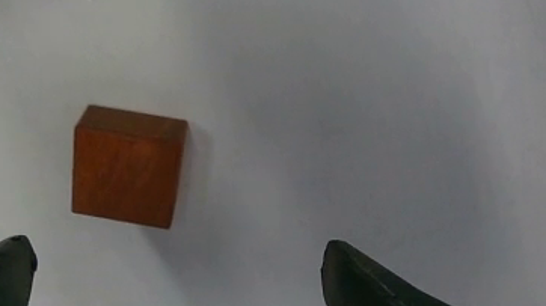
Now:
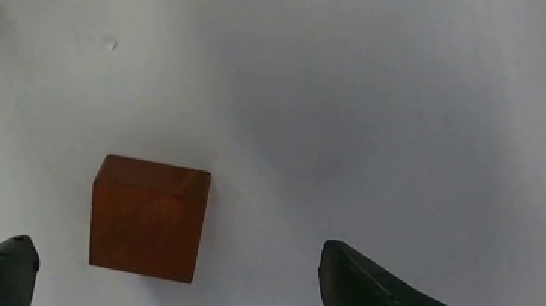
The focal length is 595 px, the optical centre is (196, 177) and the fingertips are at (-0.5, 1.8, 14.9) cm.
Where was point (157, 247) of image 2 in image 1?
[136, 193]
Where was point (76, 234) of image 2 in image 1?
[58, 184]
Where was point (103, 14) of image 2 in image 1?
out of view
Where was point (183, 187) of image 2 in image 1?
[160, 134]
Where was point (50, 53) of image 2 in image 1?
[31, 3]
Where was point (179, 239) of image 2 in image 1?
[156, 184]
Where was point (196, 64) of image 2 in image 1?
[172, 14]
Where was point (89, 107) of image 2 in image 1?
[70, 58]
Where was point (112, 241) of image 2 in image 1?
[93, 188]
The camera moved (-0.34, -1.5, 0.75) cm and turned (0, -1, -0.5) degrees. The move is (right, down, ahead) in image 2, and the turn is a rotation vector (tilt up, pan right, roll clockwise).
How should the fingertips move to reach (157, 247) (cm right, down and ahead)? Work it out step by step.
In image 1: (136, 193)
Lens distortion: small
Without the rotation = (136, 193) rotated by (0, 1, 0.5) degrees = (146, 192)
Disparity in y = 192 - 247 = -55 px
Pixels from centre = 192 - 177 = 15 px
Depth = (focal length × move down - pixels from centre × move ahead) / disparity = (595 × (-1.5) - 15 × 0.75) / (-55) = (-892.5 - 11.25) / (-55) = -903.75 / (-55) = 16.4 cm
Right of the camera = (x - centre x) × depth / focal length = (157 - 196) × 16.4 / 595 = -1.1 cm
Down from the camera = (y - centre y) × depth / focal length = (247 - 177) × 16.4 / 595 = 1.9 cm
Offset = (right, down, depth) - fingertips = (-1.1, 1.9, 16.4) - (-0.5, 1.8, 14.9) = (-0.6, 0.1, 1.5) cm
Between the fingers? maybe
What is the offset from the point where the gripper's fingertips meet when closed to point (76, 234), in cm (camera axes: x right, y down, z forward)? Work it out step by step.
In image 1: (58, 184)
Lens distortion: small
Without the rotation = (58, 184) rotated by (0, 1, 0.5) degrees = (69, 183)
Disparity in y = 183 - 234 = -51 px
Pixels from centre = 183 - 177 = 6 px
Depth = (focal length × move down - pixels from centre × move ahead) / disparity = (595 × (-1.5) - 6 × 0.75) / (-51) = (-892.5 - 4.5) / (-51) = -897 / (-51) = 17.6 cm
Right of the camera = (x - centre x) × depth / focal length = (76 - 196) × 17.6 / 595 = -3.5 cm
Down from the camera = (y - centre y) × depth / focal length = (234 - 177) × 17.6 / 595 = 1.7 cm
Offset = (right, down, depth) - fingertips = (-3.5, 1.7, 17.6) - (-0.5, 1.8, 14.9) = (-3.0, -0.1, 2.7) cm
Between the fingers? no
